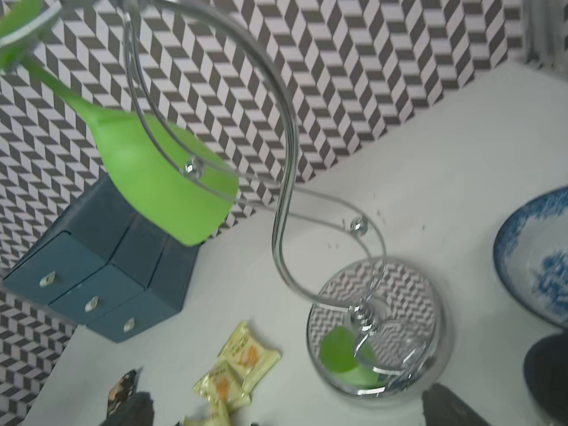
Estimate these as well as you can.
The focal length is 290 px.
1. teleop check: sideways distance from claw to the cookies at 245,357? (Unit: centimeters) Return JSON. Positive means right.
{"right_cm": -3.2}
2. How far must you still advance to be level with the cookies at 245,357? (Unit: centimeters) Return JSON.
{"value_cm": 19.0}
